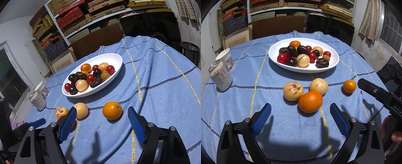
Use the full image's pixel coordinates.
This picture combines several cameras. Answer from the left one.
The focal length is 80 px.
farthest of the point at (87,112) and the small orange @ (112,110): the point at (87,112)
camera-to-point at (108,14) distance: 94cm
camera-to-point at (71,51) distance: 128cm
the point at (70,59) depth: 134cm
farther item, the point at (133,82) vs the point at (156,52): the point at (156,52)
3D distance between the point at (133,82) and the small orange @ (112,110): 10cm
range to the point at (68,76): 37cm
